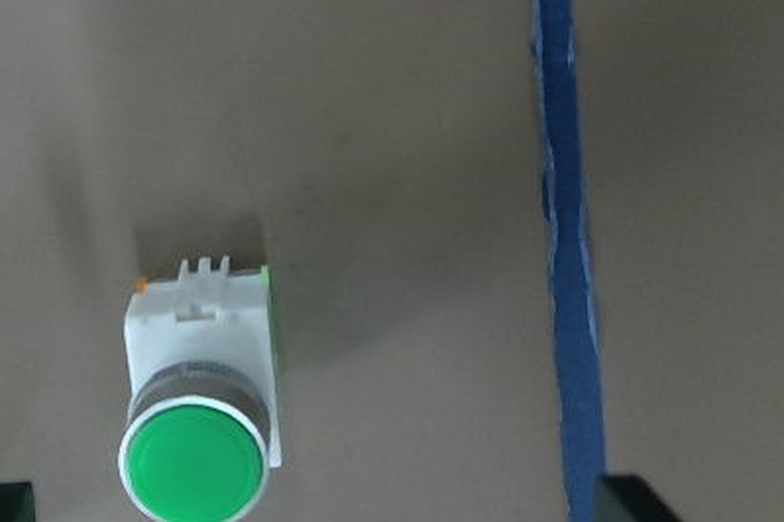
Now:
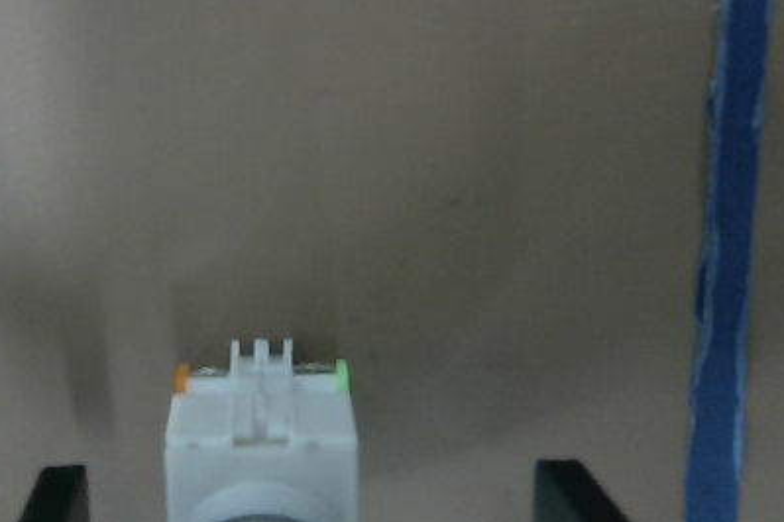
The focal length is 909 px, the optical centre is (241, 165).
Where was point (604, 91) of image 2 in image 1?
[449, 43]
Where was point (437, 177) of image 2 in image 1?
[329, 119]
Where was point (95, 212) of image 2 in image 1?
[68, 164]
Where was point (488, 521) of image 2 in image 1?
[399, 397]
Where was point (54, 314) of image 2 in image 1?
[41, 248]
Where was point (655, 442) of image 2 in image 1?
[525, 322]
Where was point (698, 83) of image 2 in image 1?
[521, 32]
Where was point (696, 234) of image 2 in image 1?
[535, 150]
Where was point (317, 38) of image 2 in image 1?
[226, 17]
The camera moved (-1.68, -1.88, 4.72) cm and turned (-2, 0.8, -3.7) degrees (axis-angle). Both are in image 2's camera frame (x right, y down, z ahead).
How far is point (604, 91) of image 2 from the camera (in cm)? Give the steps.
Match in image 1: (449, 43)
Lens distortion: small
With the camera's turn undone = (449, 43) rotated by (2, -0.8, 3.7) degrees = (445, 24)
Shift in x = 445 − 604 = -159 px
Pixels from centre = 445 − 241 = 204 px
Depth = (focal length × move right − pixels from centre × move ahead) ÷ shift = (909 × (-1.68) − 204 × 4.72) ÷ (-159) = (-1527.12 − 962.88) ÷ (-159) = -2490 ÷ (-159) = 15.7 cm
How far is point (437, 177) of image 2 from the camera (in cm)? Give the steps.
Match in image 1: (329, 119)
Lens distortion: small
With the camera's turn undone = (329, 119) rotated by (2, -0.8, 3.7) degrees = (320, 93)
Shift in x = 320 − 437 = -117 px
Pixels from centre = 320 − 241 = 79 px
Depth = (focal length × move right − pixels from centre × move ahead) ÷ shift = (909 × (-1.68) − 79 × 4.72) ÷ (-117) = (-1527.12 − 372.88) ÷ (-117) = -1900 ÷ (-117) = 16.2 cm
